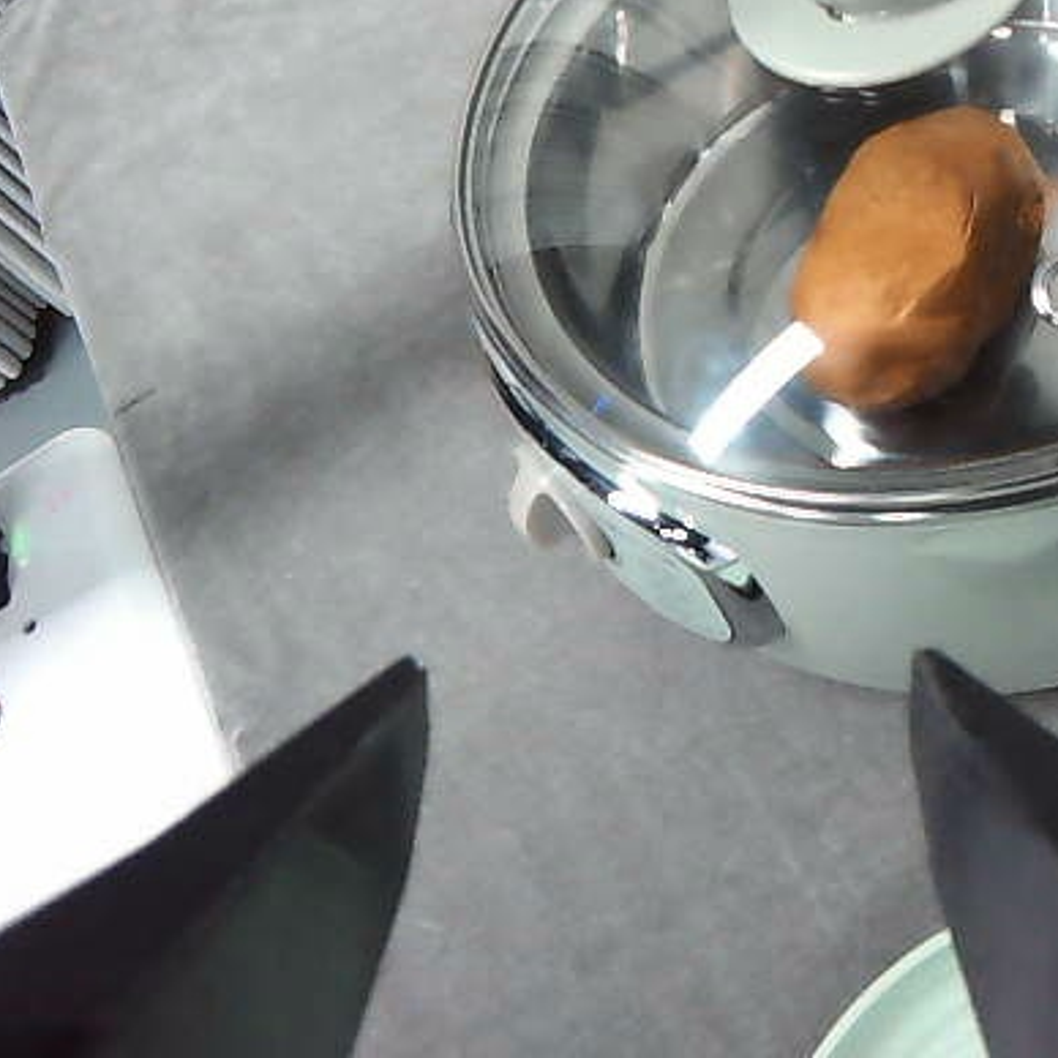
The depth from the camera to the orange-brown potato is 31.7 cm.
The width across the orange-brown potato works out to 5.9 cm.
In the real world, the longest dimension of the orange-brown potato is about 8.9 cm.
